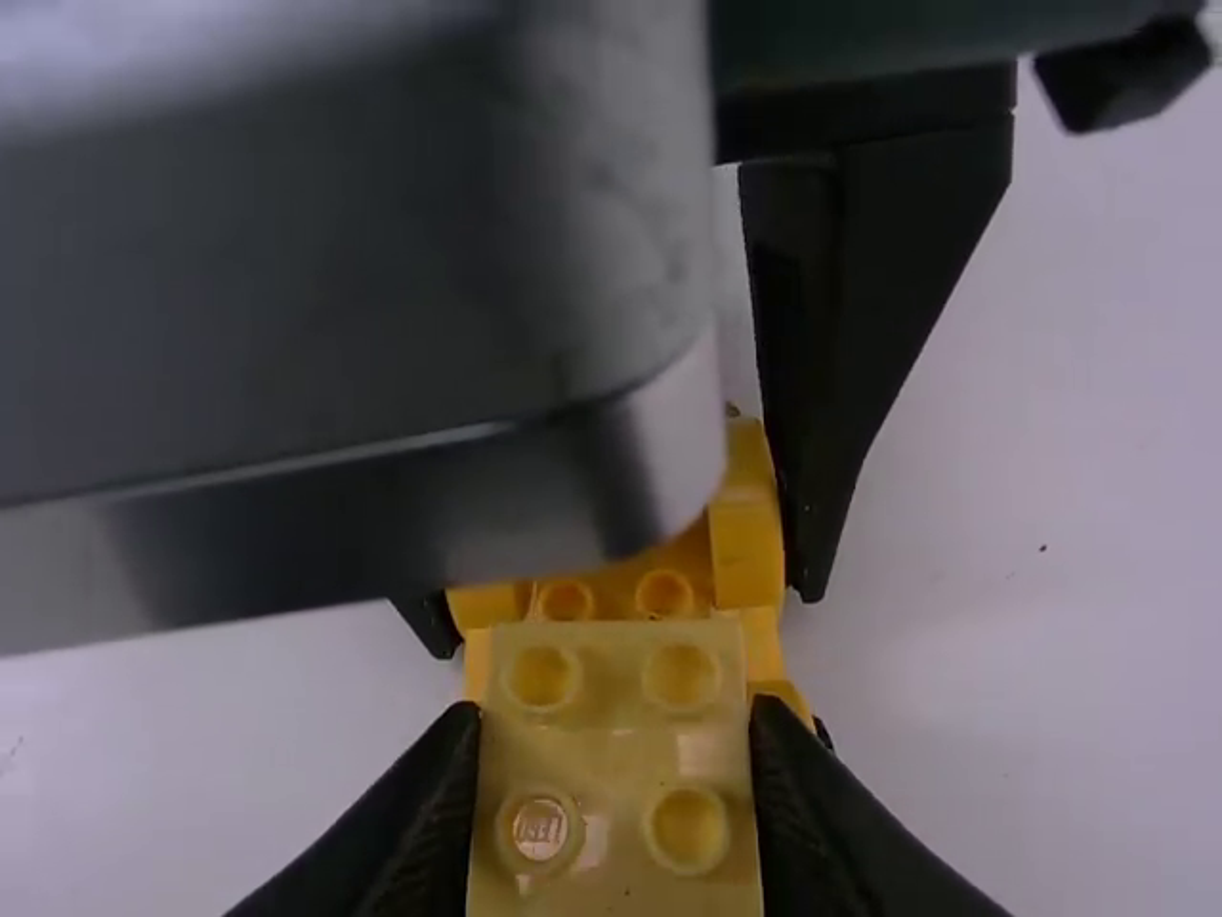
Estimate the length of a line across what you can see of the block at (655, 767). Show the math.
Actual size ~ 3.1 cm
Edges: (482, 767), (749, 767)
Size in pixels = 749 - 482 = 267 px
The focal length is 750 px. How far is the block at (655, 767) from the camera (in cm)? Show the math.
Depth = focal length * actual size / size in pixels = 750 * 3.1 / 267 = 8.7 cm
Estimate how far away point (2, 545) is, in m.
0.029
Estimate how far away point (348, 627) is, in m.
0.146
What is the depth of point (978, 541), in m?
0.144
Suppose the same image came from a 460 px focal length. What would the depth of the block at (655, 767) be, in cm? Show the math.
Depth = focal length * actual size / size in pixels = 460 * 3.1 / 267 = 5.3 cm
